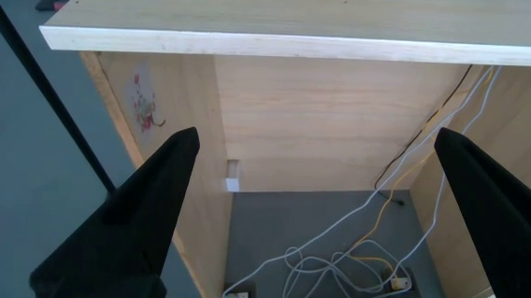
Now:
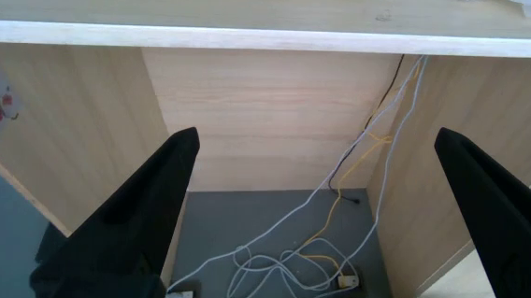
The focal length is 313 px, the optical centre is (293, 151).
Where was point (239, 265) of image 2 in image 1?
[292, 267]
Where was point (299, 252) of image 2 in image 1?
[350, 254]
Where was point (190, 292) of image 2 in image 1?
[245, 294]
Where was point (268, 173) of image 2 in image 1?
[316, 174]
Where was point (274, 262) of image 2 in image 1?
[326, 264]
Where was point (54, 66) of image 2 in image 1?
[173, 72]
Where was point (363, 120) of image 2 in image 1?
[420, 123]
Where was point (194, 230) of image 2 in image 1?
[244, 232]
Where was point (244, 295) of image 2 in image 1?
[300, 297]
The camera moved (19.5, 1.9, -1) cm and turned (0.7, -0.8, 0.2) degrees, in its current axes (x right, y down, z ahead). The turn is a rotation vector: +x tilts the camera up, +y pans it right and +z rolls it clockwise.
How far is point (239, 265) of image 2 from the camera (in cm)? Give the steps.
In image 1: (292, 267)
Lens distortion: small
With the camera's turn undone = (292, 267) rotated by (-0.7, 0.8, -0.2) degrees = (297, 271)
Parallax in x = 297 - 239 = 58 px
Pixels from centre = 297 - 293 = 4 px
Depth = (focal length * move right - pixels from centre * move ahead) / parallax = (313 * 19.5 - 4 * (-1)) / 58 = (6103.5 - (-4)) / 58 = 6107.5 / 58 = 105.3 cm
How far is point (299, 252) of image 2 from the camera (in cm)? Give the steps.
In image 1: (350, 254)
Lens distortion: small
With the camera's turn undone = (350, 254) rotated by (-0.7, 0.8, -0.2) degrees = (355, 258)
Parallax in x = 355 - 299 = 56 px
Pixels from centre = 355 - 293 = 62 px
Depth = (focal length * move right - pixels from centre * move ahead) / parallax = (313 * 19.5 - 62 * (-1)) / 56 = (6103.5 - (-62)) / 56 = 6165.5 / 56 = 110.1 cm
